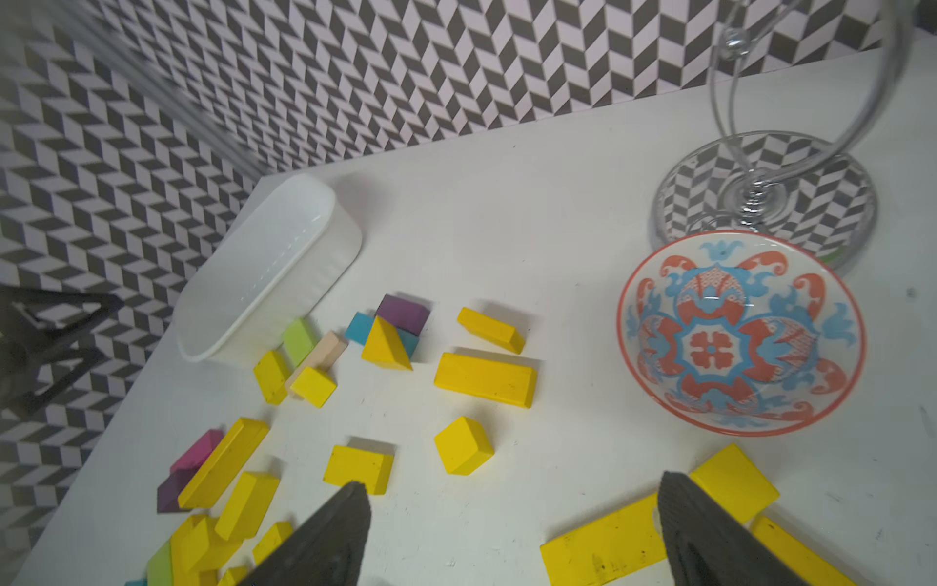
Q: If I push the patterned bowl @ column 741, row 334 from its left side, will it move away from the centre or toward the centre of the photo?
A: away from the centre
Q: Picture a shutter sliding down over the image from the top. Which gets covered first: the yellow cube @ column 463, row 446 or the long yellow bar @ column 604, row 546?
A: the yellow cube
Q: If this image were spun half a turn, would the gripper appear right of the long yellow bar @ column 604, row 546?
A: yes
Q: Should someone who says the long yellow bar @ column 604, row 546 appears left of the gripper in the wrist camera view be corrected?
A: yes
